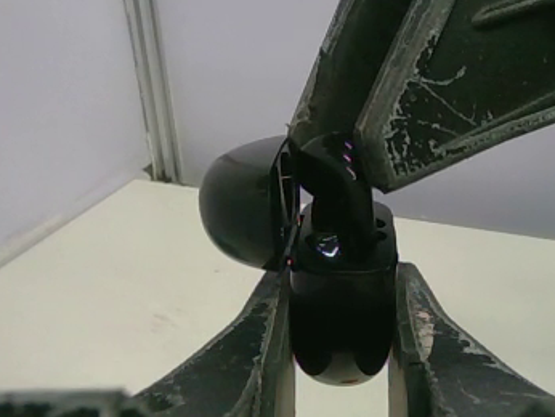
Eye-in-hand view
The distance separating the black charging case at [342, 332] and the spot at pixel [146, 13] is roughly 33.6 in.
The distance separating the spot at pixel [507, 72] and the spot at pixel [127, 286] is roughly 25.0 in.
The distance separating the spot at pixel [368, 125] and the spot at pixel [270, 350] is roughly 1.7 in.
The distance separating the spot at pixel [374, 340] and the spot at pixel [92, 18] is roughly 32.1 in.
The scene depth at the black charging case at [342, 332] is 4.7 in.
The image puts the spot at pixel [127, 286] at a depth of 27.9 in.
